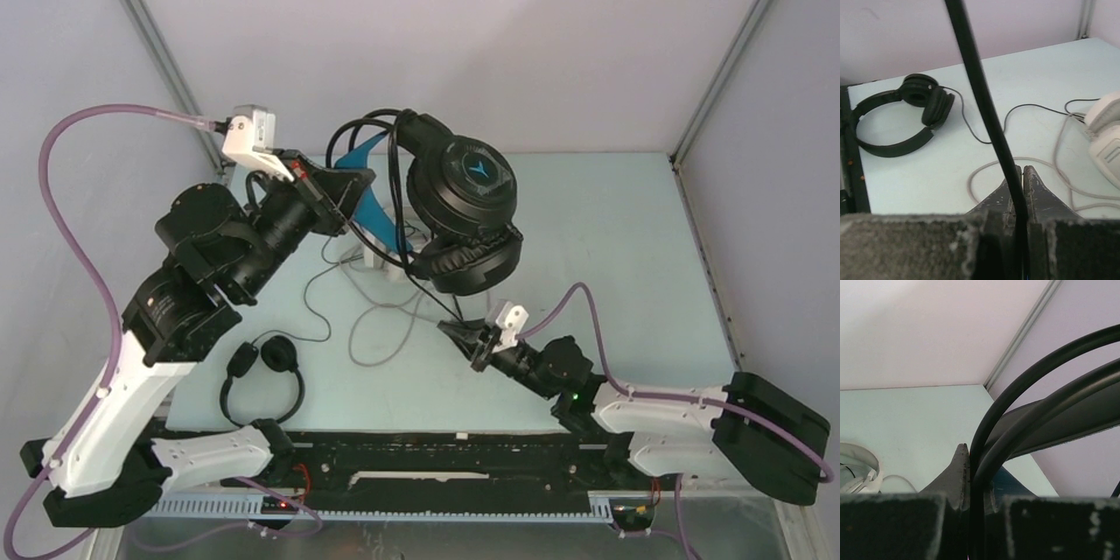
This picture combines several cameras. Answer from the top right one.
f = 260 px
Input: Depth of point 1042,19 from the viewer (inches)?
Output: 29.9 inches
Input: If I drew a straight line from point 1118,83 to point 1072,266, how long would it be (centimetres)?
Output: 64.7 centimetres
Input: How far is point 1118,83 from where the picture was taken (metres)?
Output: 0.575 metres
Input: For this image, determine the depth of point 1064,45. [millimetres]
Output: 741 millimetres
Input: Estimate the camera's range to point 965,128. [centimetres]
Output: 48.7 centimetres
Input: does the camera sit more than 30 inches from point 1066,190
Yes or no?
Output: No
